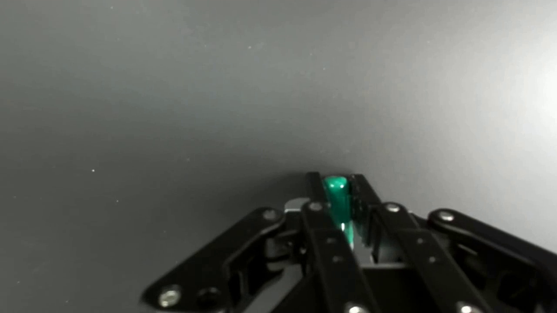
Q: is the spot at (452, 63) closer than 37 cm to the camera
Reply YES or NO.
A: YES
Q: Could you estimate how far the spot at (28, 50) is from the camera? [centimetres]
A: 17.1
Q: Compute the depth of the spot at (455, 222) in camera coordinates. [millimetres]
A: 116
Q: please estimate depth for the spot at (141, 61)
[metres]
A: 0.171
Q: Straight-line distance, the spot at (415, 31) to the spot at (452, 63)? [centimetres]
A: 2.6
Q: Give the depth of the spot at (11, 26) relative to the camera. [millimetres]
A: 170
